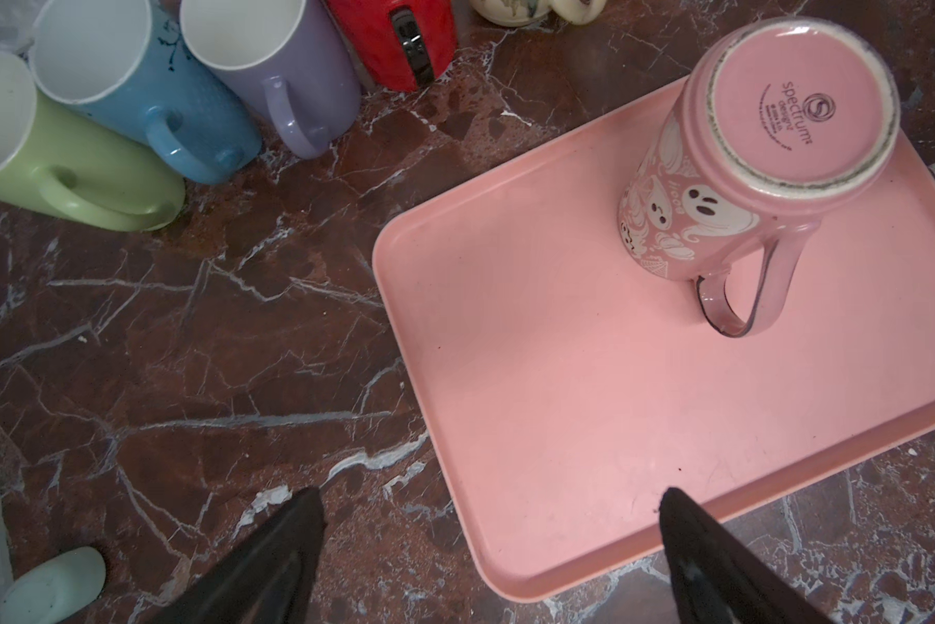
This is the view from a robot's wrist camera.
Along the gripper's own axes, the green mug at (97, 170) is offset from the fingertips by 264 mm left, 61 mm up and 184 mm forward.
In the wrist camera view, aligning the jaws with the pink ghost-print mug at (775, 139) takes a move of 118 mm right and 82 mm up.
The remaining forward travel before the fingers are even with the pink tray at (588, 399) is 133 mm.
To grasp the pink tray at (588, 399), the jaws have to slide right.
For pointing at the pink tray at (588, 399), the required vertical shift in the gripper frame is down.
